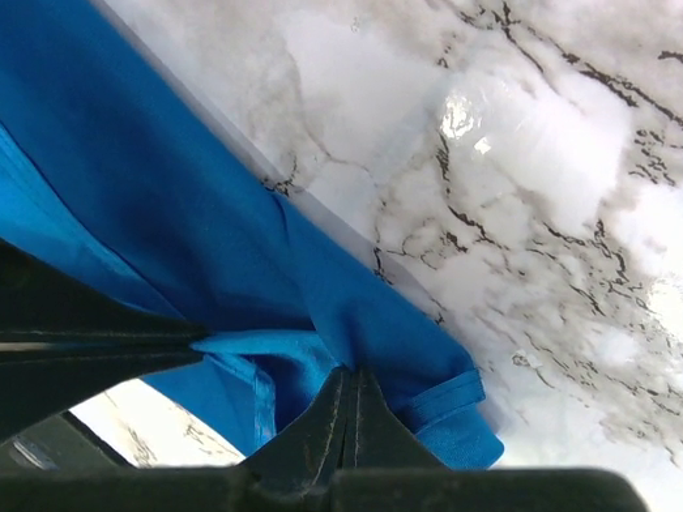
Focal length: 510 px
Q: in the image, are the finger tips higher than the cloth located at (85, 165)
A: no
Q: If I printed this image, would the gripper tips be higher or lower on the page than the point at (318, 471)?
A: higher
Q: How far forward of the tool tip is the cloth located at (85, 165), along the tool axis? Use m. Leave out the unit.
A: 0.057
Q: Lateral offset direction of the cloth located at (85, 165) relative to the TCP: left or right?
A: left
